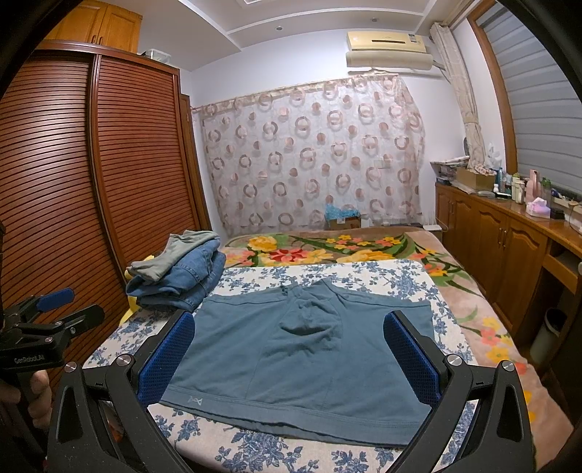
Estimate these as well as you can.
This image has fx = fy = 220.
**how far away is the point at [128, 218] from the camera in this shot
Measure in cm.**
95.3 centimetres.

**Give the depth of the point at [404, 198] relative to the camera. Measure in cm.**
191.3 centimetres.

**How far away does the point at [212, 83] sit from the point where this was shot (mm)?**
2007 millimetres.

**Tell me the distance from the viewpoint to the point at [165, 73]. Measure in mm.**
1038 millimetres.

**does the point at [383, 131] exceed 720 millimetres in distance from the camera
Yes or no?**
Yes.

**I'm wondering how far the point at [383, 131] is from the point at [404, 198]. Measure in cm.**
66.4 centimetres.

